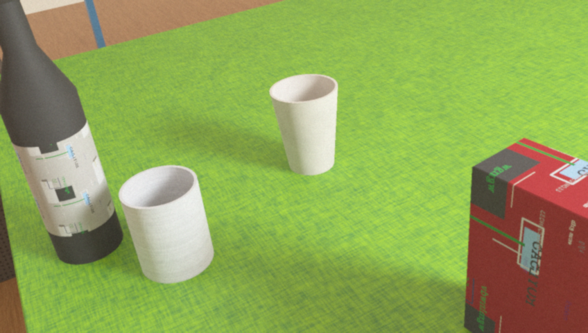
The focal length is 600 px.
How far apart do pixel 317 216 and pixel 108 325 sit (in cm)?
25.4

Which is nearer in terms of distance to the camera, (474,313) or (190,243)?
(474,313)

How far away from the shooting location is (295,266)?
2.054 feet

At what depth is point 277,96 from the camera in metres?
0.764

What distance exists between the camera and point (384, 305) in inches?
22.22

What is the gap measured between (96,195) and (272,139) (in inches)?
11.61

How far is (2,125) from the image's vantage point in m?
1.014

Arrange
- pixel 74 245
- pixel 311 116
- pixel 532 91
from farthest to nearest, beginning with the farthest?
pixel 532 91 > pixel 311 116 > pixel 74 245

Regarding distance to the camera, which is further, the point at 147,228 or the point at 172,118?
the point at 172,118

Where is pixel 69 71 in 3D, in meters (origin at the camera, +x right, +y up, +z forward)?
(-0.448, 0.190, 1.204)

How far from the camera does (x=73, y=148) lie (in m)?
0.607

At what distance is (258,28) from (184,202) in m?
0.786

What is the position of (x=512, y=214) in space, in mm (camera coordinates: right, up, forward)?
(156, -34, 430)

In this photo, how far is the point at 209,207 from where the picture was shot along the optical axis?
2.413ft

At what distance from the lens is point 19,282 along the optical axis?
65.2cm

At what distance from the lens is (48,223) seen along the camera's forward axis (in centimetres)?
64.5

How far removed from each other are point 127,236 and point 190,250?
4.96 inches
